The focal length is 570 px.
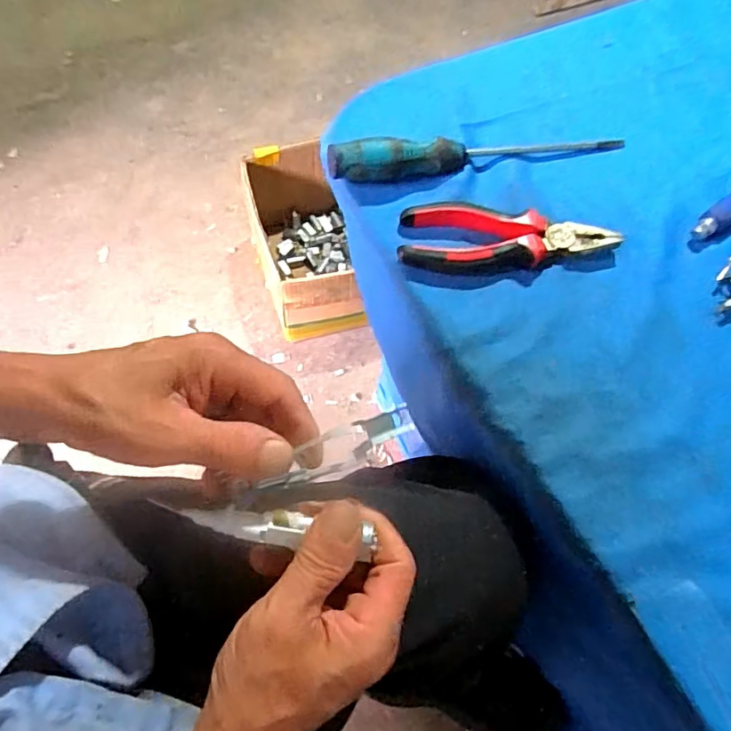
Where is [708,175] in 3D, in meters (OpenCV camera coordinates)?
(0.284, -0.157, 0.469)

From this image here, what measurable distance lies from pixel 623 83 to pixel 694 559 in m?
0.411

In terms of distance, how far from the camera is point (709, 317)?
40.5 cm

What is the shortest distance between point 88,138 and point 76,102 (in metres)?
0.117

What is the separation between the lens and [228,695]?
0.252 metres

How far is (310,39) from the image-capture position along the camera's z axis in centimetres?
148.0

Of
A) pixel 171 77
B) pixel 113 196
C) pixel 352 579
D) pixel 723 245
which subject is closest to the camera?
pixel 352 579

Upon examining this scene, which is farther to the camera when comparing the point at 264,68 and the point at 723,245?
the point at 264,68

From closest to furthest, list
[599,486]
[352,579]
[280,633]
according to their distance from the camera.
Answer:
[280,633], [352,579], [599,486]

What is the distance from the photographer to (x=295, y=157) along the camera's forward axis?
1084mm

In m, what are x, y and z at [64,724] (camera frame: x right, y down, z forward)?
(-0.153, 0.183, 0.289)

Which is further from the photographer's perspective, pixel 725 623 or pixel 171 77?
pixel 171 77

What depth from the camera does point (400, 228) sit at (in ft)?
1.385

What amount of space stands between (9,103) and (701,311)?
152.0cm

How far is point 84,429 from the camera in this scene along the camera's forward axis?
0.269m

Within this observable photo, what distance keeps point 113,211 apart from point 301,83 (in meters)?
0.564

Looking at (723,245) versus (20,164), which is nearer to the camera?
(723,245)

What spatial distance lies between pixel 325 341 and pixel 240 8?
3.343ft

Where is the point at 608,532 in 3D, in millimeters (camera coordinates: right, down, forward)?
(142, 98, 331)

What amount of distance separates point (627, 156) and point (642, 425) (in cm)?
24.1

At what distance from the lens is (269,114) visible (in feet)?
4.420

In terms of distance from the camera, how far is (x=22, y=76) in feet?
4.488

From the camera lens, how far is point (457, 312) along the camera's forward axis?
1.295 feet
